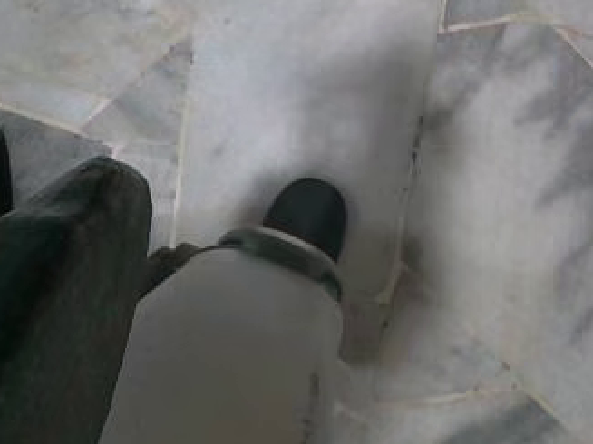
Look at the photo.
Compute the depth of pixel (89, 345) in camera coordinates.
0.080 m
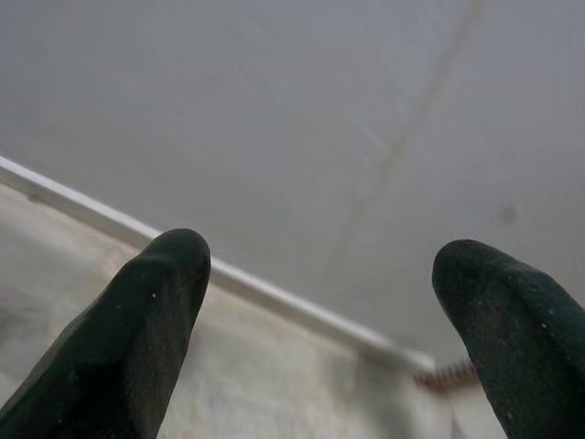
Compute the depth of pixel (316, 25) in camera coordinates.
0.318 m
